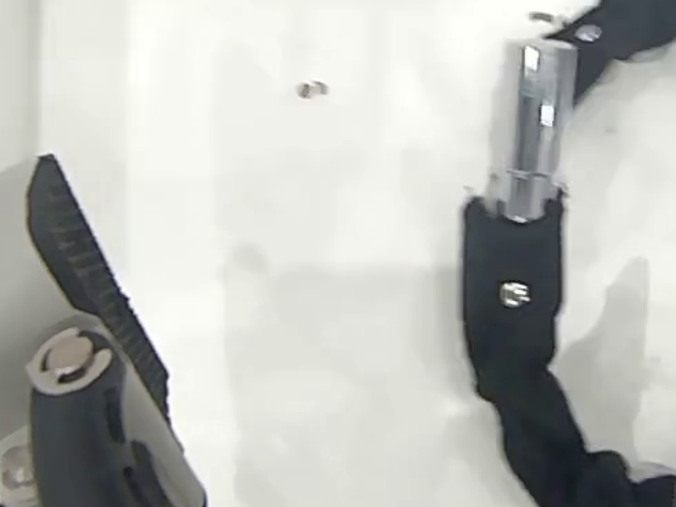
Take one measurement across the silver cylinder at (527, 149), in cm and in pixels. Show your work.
Actual span ≈ 5.1 cm
Edge pixels: (516, 221), (546, 37)
Span in the image = √((546 - 516)² + (221 - 37)²) = 186 px
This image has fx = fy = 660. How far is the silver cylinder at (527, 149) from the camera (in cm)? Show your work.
Depth = focal length × actual span / span in the image = 660 × 5.1 / 186 = 18.1 cm
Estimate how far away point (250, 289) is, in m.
0.204
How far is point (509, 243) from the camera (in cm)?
17.9
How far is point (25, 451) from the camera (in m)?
0.084
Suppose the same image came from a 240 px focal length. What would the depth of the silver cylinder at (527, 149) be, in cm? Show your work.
Depth = focal length × actual span / span in the image = 240 × 5.1 / 186 = 6.6 cm
